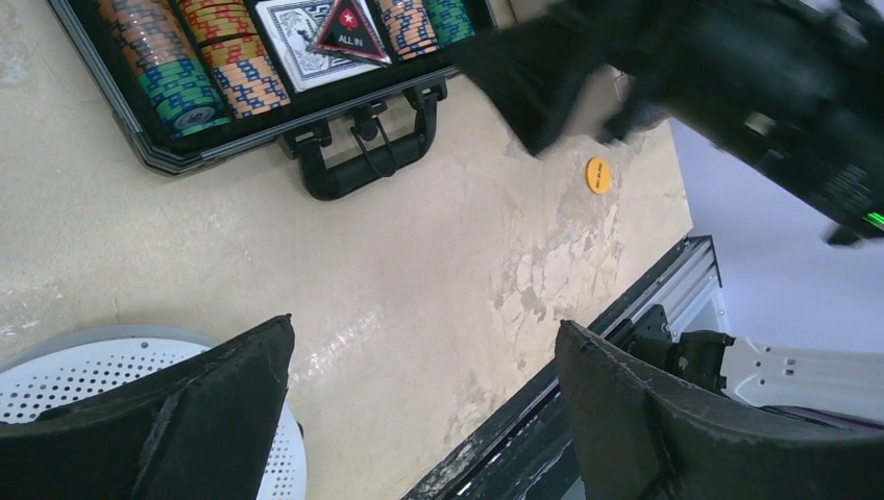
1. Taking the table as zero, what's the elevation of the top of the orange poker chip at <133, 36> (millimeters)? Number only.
46
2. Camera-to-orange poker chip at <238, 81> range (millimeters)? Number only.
294
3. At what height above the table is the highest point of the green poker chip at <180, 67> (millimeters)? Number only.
46
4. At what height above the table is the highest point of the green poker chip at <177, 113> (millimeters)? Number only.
49
